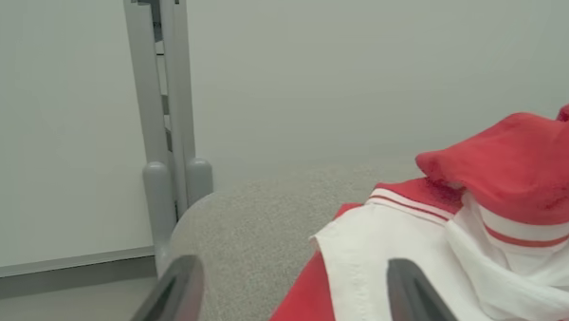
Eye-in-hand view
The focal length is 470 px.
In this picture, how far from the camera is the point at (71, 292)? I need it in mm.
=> Maybe 786 millimetres.
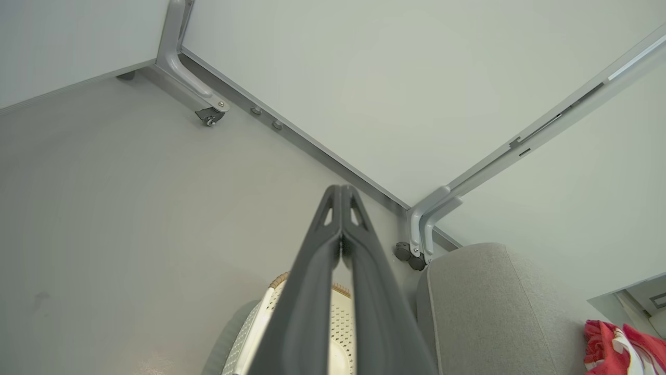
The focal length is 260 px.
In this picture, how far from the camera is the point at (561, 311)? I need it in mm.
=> Maybe 507 millimetres.
